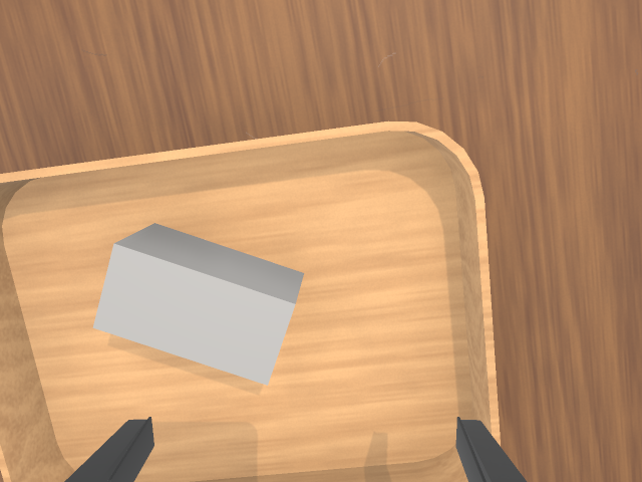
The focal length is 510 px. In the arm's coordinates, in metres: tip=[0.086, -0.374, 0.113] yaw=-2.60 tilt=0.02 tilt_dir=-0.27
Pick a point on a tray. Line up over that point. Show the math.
Tray: at (345, 343)
Going straight down, the gripper lands at: (319, 312)
Offset right in the image ~ 0.010 m
Offset up in the image ~ -0.014 m
Image right, in the arm's axes = (cos(yaw), sin(yaw)) = (cos(-2.60), sin(-2.60)) = (-0.857, -0.516)
Image up, in the arm's axes = (-sin(yaw), cos(yaw)) = (0.516, -0.857)
Move = offset right * image right + offset up * image up = 0.010 * (-0.857, -0.516) + (-0.014) * (0.516, -0.857) = (-0.016, 0.007) m
Target = tip + move = (0.086, -0.374) + (-0.016, 0.007) = (0.070, -0.367) m
Distance to move = sqrt((-0.016)**2 + 0.007**2) = 0.017 m
Already lined up (within 0.02 m)? 0.017 < 0.02, so yes
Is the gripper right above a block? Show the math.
Block: at (199, 300)
Going straight down, the gripper lands at: (319, 312)
Offset right in the image ~ -0.039 m
Offset up in the image ~ 0.019 m
Image right, in the arm's axes = (cos(yaw), sin(yaw)) = (cos(-2.60), sin(-2.60)) = (-0.857, -0.516)
Image up, in the arm's axes = (-sin(yaw), cos(yaw)) = (0.516, -0.857)
Move = offset right * image right + offset up * image up = -0.039 * (-0.857, -0.516) + 0.019 * (0.516, -0.857) = (0.043, 0.004) m
Target = tip + move = (0.086, -0.374) + (0.043, 0.004) = (0.129, -0.370) m
Distance to move = sqrt(0.043**2 + 0.004**2) = 0.043 m
Lined up (within 0.02 m)? 0.043 >= 0.02, so no
